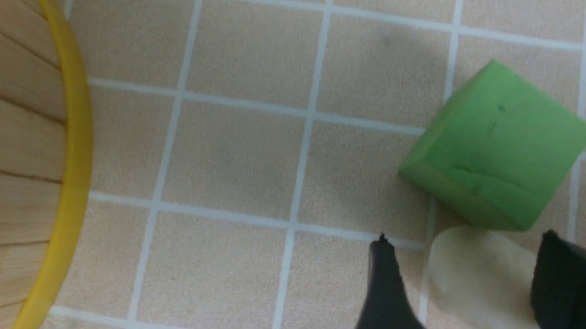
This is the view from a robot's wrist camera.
which is nearer, pixel [471, 27] or pixel [46, 67]
Pixel [46, 67].
What is the depth value of pixel [99, 303] in cm?
14cm.
Is pixel [120, 85] at less than 7.7cm from the camera?
No.
What's the z-distance of pixel [28, 251] from the camera in cm?
12cm.
